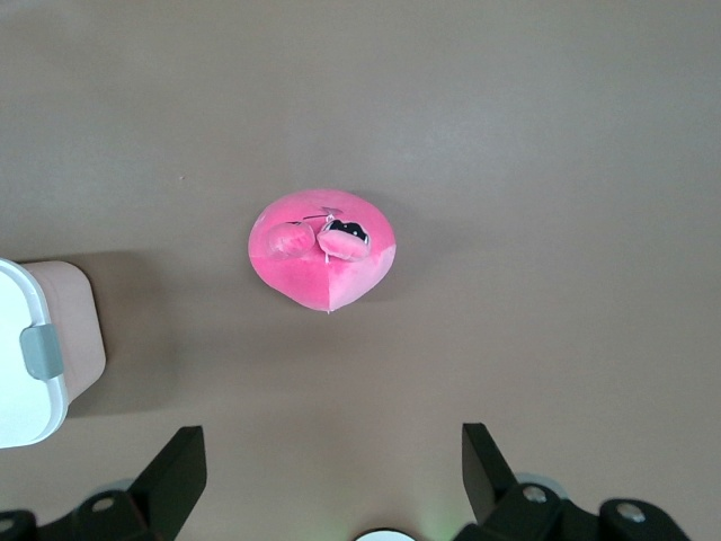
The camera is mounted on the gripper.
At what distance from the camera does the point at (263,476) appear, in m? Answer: 0.708
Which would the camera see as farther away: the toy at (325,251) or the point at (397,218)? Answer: point at (397,218)
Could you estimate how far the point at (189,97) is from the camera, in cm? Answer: 60.6
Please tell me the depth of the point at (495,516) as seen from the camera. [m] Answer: 0.099
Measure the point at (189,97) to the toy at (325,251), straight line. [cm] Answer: 32.4
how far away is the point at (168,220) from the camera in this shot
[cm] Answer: 63.7
